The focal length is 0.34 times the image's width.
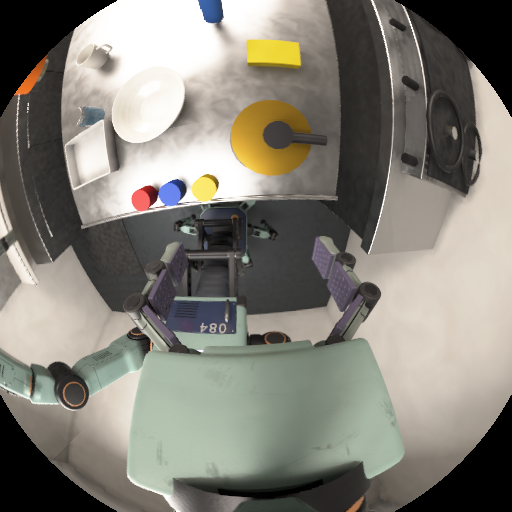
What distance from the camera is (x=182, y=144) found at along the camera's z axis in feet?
1.280

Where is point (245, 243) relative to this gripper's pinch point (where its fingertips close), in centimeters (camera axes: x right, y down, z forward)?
(-7.0, -8.4, 110.7)

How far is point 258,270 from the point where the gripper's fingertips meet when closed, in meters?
1.646

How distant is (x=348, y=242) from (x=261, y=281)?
101.2 cm

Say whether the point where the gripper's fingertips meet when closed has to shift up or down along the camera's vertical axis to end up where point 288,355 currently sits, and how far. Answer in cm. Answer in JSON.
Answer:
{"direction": "down", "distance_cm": 3.5}

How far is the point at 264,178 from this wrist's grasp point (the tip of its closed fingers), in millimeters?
396

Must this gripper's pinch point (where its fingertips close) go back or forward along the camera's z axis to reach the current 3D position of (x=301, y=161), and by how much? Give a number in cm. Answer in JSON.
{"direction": "forward", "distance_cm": 19.0}

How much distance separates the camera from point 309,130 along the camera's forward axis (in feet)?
0.948

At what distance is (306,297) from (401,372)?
1.439 m

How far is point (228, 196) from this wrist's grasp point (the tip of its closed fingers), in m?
0.400

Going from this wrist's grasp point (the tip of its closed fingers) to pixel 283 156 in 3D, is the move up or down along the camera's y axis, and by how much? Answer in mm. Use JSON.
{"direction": "up", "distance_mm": 203}

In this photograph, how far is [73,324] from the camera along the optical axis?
125.5 centimetres

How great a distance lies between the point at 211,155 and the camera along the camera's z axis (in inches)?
16.51

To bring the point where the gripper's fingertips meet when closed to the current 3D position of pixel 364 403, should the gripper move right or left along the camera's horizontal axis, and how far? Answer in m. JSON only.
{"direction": "right", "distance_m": 0.035}

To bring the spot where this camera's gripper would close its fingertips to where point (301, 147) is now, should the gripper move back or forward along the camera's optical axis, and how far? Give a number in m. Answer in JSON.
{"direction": "forward", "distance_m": 0.172}

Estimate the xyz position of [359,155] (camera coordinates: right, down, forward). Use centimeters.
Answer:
(44.4, -43.1, 57.4)

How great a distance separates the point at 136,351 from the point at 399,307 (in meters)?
1.458

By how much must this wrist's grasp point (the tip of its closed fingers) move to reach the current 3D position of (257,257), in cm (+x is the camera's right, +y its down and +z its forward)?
(1.9, 1.9, 154.5)

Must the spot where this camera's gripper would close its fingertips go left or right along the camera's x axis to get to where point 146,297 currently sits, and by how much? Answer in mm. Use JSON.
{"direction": "left", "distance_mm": 59}

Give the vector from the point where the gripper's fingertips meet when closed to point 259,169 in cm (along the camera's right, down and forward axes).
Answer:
(1.2, -17.7, 19.8)
